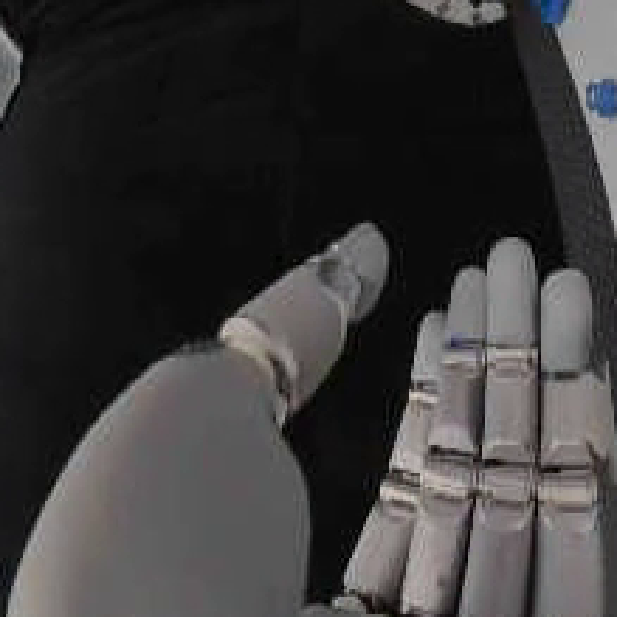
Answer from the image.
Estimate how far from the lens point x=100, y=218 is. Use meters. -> I'd estimate 0.922 meters.
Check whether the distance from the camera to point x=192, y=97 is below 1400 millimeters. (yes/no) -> yes
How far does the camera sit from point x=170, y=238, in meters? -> Its depth is about 0.836 meters.
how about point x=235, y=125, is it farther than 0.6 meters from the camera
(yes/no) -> yes
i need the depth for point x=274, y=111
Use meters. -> 0.886 meters.
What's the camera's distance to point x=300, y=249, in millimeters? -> Roughly 744 millimeters from the viewpoint.
